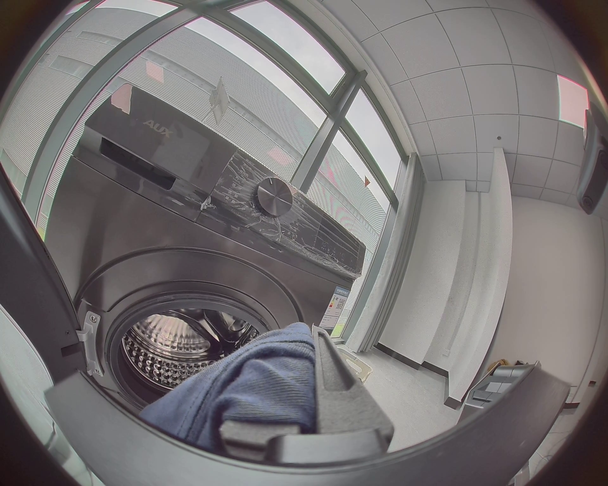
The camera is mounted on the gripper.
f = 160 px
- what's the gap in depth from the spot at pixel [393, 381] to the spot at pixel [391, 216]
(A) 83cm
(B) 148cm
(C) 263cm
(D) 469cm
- A
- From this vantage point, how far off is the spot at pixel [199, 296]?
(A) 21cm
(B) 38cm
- A
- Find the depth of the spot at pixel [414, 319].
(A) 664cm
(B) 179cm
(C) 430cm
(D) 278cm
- B
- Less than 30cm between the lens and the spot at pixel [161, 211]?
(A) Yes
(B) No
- A
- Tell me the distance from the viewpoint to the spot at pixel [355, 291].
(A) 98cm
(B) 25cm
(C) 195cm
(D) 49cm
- C
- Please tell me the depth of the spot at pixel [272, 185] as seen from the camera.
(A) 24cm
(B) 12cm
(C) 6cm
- A
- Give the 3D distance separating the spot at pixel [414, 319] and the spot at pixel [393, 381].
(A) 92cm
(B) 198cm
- A
